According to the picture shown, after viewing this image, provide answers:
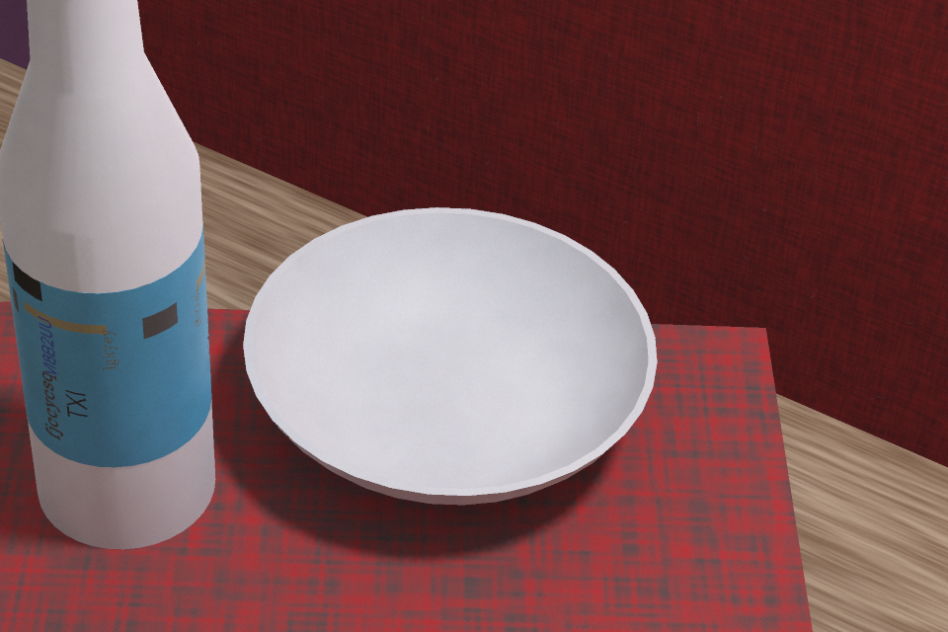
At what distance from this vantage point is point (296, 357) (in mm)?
739

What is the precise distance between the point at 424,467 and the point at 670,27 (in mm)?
487

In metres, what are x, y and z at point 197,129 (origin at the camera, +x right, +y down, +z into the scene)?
(-0.185, -0.125, 1.398)

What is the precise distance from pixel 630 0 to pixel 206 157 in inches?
14.71

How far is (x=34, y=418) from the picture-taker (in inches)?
26.18

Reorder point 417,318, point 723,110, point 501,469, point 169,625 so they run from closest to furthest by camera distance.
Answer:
point 169,625 < point 501,469 < point 417,318 < point 723,110

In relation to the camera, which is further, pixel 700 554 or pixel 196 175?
pixel 700 554

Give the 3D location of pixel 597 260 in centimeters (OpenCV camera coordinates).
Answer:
(4.5, -2.0, 75.6)

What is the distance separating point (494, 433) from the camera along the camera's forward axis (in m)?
0.73

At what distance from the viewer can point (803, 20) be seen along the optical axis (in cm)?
109.1

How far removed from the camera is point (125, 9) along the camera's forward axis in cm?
57.0

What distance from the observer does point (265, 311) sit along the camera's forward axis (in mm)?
732

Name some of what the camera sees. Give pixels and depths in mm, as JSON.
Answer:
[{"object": "bowl", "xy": [449, 355], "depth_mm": 759}]

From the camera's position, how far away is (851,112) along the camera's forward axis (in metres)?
1.11

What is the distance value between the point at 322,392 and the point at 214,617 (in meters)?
0.10

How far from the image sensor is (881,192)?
1.13 metres

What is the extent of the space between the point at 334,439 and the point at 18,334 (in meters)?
0.12

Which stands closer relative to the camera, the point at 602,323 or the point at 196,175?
the point at 196,175
